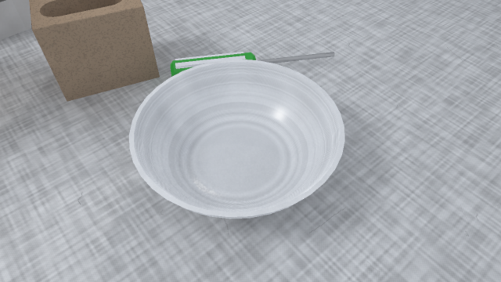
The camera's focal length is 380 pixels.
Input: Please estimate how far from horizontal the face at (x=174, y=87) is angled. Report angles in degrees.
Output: 65 degrees
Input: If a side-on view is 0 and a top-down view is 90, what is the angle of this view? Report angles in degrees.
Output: 48 degrees
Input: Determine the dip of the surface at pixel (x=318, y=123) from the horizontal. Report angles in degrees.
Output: 55 degrees
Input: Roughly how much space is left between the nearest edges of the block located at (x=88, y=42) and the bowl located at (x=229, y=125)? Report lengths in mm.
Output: 53mm
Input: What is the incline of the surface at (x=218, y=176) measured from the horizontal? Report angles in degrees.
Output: 0 degrees
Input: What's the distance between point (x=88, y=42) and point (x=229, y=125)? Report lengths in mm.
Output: 131mm
